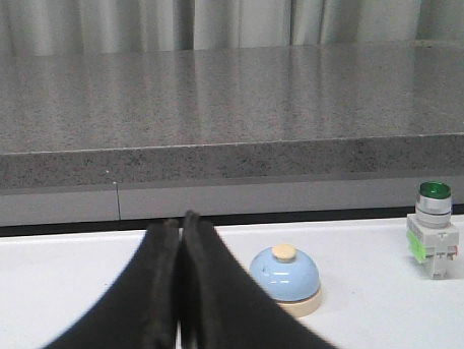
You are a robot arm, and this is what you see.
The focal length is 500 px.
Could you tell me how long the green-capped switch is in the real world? Around 85 mm
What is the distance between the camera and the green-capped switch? Around 431 mm
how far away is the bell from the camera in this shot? Around 402 mm
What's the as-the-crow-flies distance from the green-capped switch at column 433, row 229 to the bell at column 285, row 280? Around 140 mm
